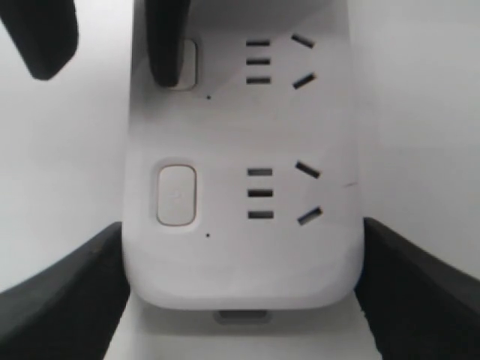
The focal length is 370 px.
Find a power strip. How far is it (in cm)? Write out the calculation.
Location: (241, 142)
Edges: (127, 155), (357, 155)
Size in the image = 357 - 127 = 230 px
True size: about 7.0 cm
Distance from the camera = focal length * true size / size in the image = 370 * 7.0 / 230 = 11.3 cm
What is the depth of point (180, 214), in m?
0.107
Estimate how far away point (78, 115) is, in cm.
14.4
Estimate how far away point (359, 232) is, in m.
0.106
